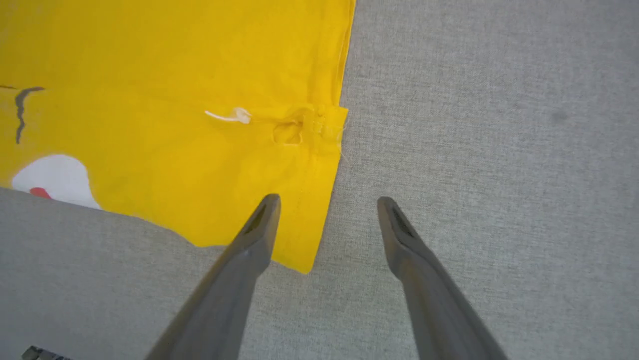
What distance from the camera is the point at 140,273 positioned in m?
0.155

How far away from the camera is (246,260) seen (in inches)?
2.90

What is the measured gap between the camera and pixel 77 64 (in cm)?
16.2

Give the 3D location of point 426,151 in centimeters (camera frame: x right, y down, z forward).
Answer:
(6.1, -1.5, 13.9)

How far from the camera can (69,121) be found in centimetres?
15.5

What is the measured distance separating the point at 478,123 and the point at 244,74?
140 millimetres

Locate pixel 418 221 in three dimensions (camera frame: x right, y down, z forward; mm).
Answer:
(55, 24, 138)

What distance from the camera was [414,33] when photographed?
145 millimetres

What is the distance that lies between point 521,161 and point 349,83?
10.7 cm

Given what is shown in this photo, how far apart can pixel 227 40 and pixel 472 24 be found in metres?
0.149

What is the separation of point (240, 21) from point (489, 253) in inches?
7.95

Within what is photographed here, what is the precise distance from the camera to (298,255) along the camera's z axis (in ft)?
0.456

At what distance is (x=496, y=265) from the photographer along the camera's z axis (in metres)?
0.134

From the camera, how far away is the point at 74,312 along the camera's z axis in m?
0.161

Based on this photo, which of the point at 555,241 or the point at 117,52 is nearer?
the point at 555,241

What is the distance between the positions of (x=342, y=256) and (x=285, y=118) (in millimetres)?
85

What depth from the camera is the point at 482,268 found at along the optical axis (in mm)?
134

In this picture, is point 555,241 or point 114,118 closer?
point 555,241

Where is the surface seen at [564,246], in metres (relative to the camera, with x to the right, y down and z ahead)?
(0.137, 0.038, 0.132)

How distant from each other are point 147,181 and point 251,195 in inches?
2.64
